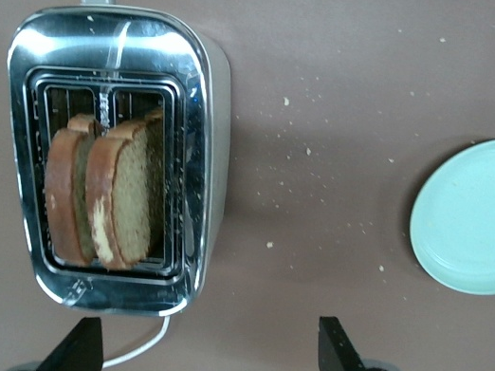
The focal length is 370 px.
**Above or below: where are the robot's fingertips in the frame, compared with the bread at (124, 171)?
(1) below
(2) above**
1

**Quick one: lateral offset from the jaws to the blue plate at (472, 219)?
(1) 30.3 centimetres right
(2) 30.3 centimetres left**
1

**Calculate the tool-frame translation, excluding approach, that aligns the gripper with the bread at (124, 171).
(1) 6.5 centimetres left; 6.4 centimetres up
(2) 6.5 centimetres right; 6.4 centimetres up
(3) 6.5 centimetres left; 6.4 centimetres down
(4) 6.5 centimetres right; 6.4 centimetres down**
1

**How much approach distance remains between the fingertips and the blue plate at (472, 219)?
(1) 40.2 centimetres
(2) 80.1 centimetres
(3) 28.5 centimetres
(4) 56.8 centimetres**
3

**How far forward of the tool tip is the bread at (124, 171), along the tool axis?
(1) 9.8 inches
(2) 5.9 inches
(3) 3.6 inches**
3

